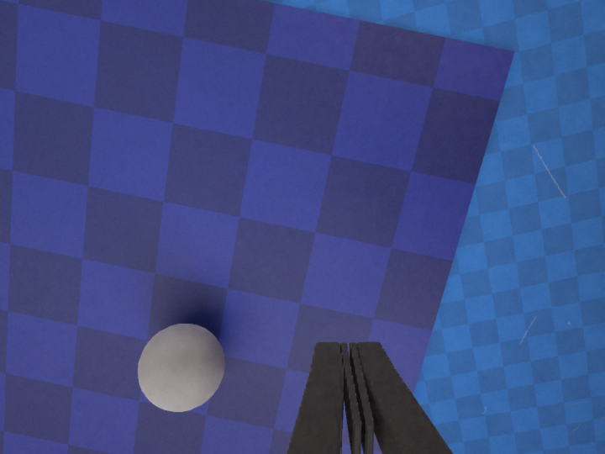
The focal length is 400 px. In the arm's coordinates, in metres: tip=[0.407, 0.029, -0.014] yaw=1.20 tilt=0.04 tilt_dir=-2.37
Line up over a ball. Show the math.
Ball: pixel (181, 367)
Going straight down, the gripper lands at: (339, 284)
Offset right in the image ≈ -0.075 m
Offset up in the image ≈ -0.027 m
Image right, in the arm's axes = (cos(yaw), sin(yaw)) = (cos(1.20), sin(1.20)) = (0.362, 0.932)
Image up, in the arm's axes = (-sin(yaw), cos(yaw)) = (-0.932, 0.362)
Move = offset right · image right + offset up · image up = -0.075 · (0.362, 0.932) + (-0.027) · (-0.932, 0.362) = (-0.002, -0.080) m
Goal = tip + move = (0.407, 0.029) + (-0.002, -0.080) = (0.405, -0.051) m
Distance to move = √((-0.002)² + (-0.080)²) = 0.080 m
Lined up before the move (within 0.02 m)? 0.080 ≥ 0.02, so no
